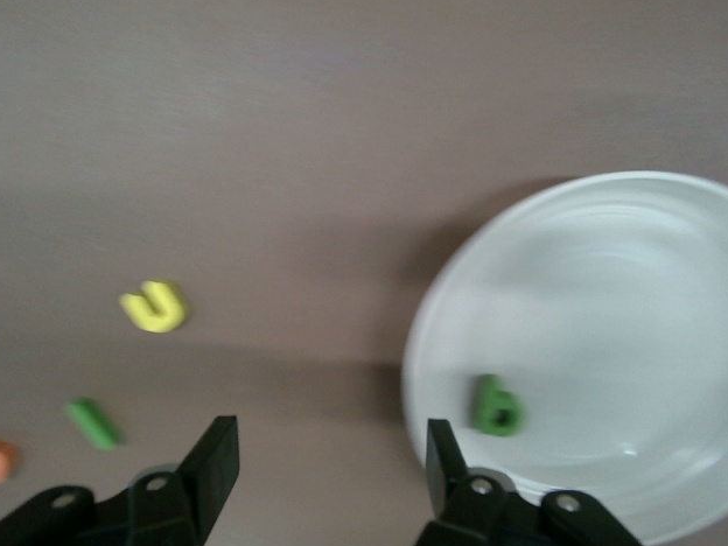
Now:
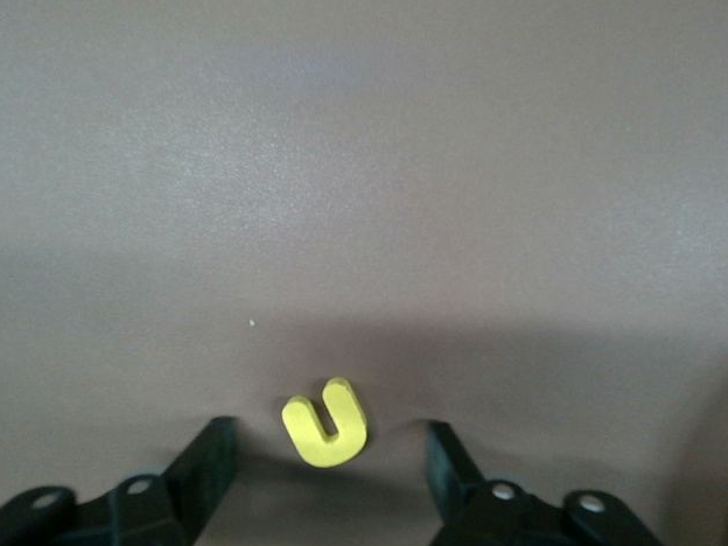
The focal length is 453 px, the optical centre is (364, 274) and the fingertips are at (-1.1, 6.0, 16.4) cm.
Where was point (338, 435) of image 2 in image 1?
[166, 313]
